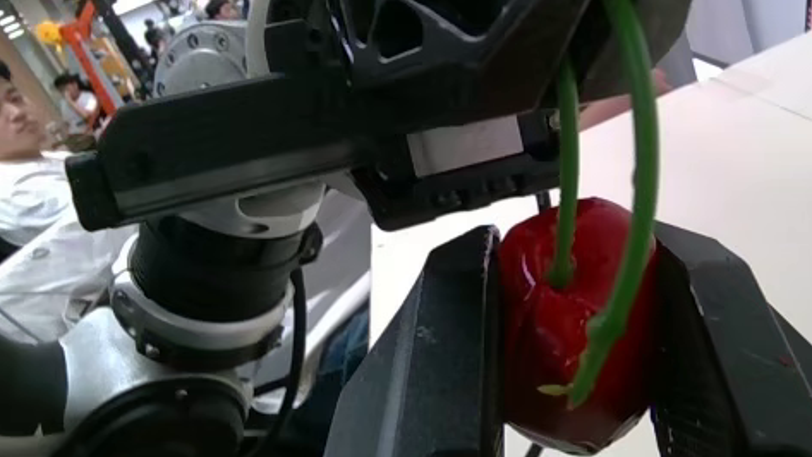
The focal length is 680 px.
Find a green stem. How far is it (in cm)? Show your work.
Pixel: (560, 275)
Edge pixels: (559, 288), (572, 71)
Apparent span = √((572 − 559)² + (288 − 71)²) = 217 px
Physical span ≈ 2.4 cm
Distance from the camera = focal length × physical span ÷ apparent span = 680 × 2.4 ÷ 217 = 7.5 cm
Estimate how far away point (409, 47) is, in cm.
7.7
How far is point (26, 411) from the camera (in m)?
0.25
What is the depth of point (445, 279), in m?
0.07
